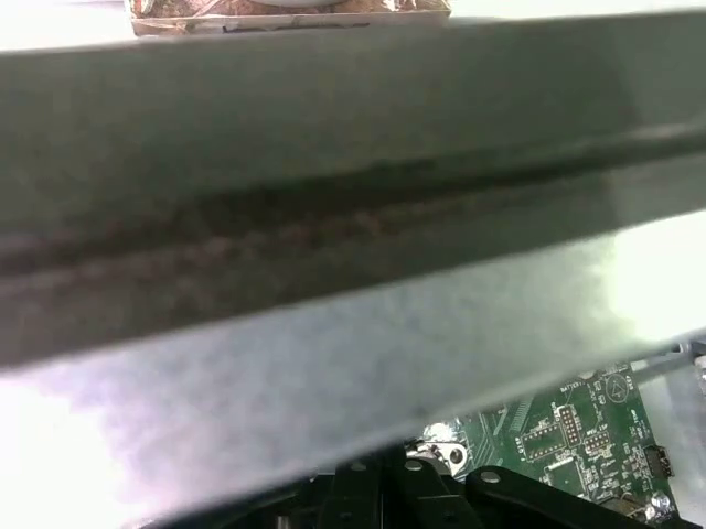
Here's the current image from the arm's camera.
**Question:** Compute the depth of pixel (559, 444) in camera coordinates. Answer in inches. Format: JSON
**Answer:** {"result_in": 7.2}

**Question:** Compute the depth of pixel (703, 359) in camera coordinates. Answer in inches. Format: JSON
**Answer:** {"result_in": 8.8}

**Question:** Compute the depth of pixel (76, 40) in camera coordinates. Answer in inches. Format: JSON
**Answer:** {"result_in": 7.5}

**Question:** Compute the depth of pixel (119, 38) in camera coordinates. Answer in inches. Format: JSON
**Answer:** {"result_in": 7.6}

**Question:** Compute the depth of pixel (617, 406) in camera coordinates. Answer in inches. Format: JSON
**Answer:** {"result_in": 7.6}

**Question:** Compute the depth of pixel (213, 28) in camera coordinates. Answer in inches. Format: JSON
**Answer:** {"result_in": 7.9}

